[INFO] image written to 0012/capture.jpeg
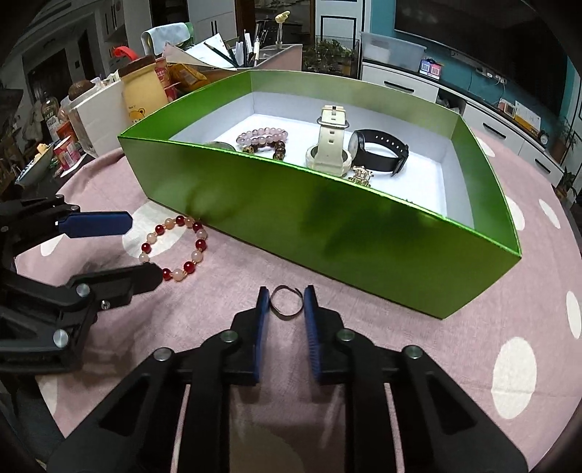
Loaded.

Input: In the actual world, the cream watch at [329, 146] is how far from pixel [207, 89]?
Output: 0.163m
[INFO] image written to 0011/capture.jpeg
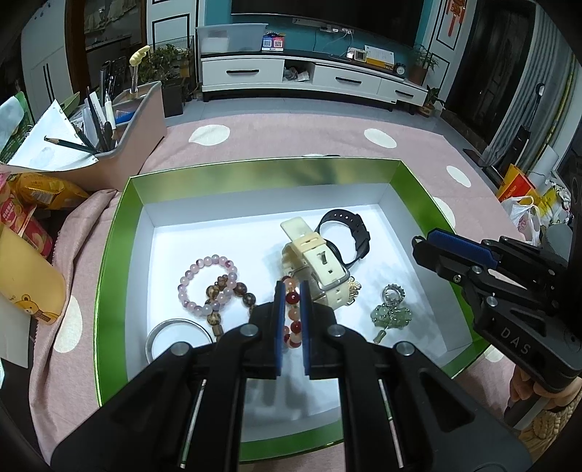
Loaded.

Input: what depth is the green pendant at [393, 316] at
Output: 0.176m
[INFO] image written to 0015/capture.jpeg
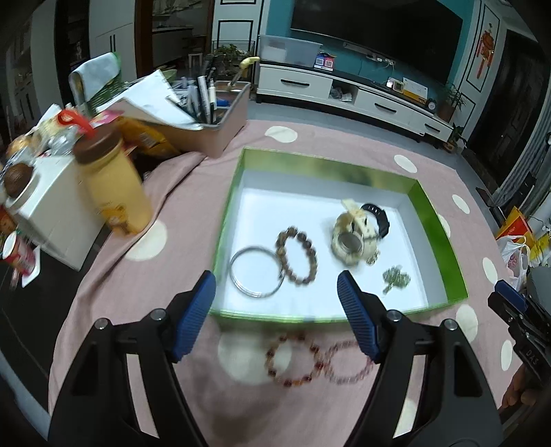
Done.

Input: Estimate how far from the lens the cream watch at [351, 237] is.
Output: 0.264m
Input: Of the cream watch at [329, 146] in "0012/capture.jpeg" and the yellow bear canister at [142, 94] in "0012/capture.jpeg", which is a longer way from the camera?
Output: the yellow bear canister
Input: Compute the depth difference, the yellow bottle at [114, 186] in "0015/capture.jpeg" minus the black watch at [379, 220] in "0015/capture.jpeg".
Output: -0.121m
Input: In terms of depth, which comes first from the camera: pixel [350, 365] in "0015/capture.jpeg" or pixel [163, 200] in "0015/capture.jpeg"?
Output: pixel [350, 365] in "0015/capture.jpeg"
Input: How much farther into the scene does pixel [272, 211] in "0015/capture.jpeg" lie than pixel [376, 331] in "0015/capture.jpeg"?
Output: 0.228m
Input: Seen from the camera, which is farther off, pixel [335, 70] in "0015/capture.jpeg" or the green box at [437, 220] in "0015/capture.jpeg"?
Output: pixel [335, 70] in "0015/capture.jpeg"
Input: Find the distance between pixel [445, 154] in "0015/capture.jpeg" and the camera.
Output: 1.786m
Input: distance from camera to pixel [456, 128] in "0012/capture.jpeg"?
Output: 0.176m
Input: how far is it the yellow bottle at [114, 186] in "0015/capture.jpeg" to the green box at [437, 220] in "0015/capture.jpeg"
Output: 0.413m
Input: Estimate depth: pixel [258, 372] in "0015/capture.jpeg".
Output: 0.166m
